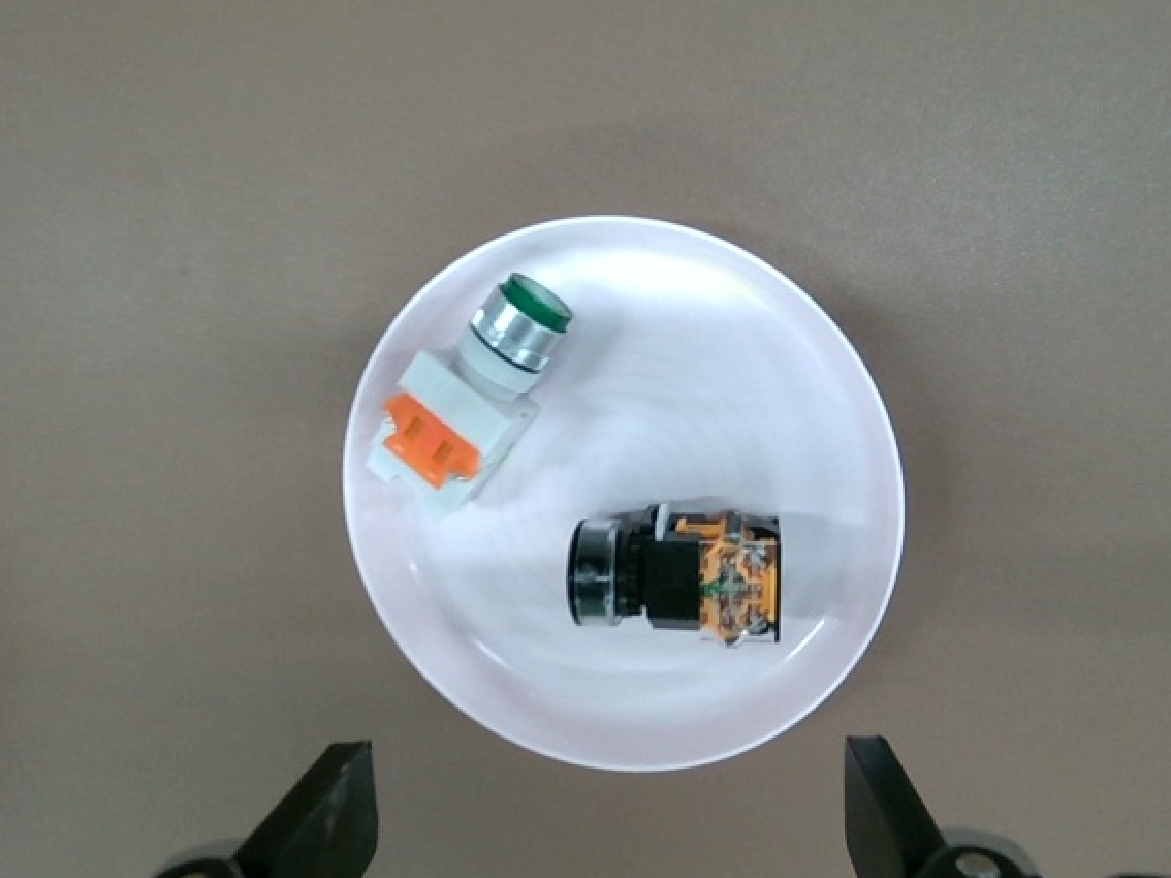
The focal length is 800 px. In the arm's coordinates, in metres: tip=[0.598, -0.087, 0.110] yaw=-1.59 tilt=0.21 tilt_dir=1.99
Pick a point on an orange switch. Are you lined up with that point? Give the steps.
Orange switch: pixel (674, 575)
Spot straight below the gripper: (677, 597)
Error right in the image ~ -0.001 m
Error up in the image ~ 0.007 m
Image right, in the arm's axes = (cos(yaw), sin(yaw)) = (cos(-1.59), sin(-1.59)) = (-0.019, -1.000)
Image up, in the arm's axes = (-sin(yaw), cos(yaw)) = (1.000, -0.019)
Move = error right * image right + error up * image up = -0.001 * (-0.019, -1.000) + 0.007 * (1.000, -0.019) = (0.007, 0.001) m
Goal = tip + move = (0.598, -0.087) + (0.007, 0.001) = (0.605, -0.086) m
Distance to move = sqrt(0.007**2 + 0.001**2) = 0.007 m
Lined up (within 0.02 m)? 0.007 < 0.02, so yes
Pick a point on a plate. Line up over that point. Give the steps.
Plate: pixel (678, 333)
Spot straight below the gripper: (677, 597)
Error right in the image ~ -0.004 m
Error up in the image ~ 0.080 m
Image right, in the arm's axes = (cos(yaw), sin(yaw)) = (cos(-1.59), sin(-1.59)) = (-0.019, -1.000)
Image up, in the arm's axes = (-sin(yaw), cos(yaw)) = (1.000, -0.019)
Move = error right * image right + error up * image up = -0.004 * (-0.019, -1.000) + 0.080 * (1.000, -0.019) = (0.080, 0.002) m
Goal = tip + move = (0.598, -0.087) + (0.080, 0.002) = (0.678, -0.085) m
Distance to move = sqrt(0.080**2 + 0.002**2) = 0.080 m
Lined up already (within 0.02 m)? 0.080 >= 0.02, so no
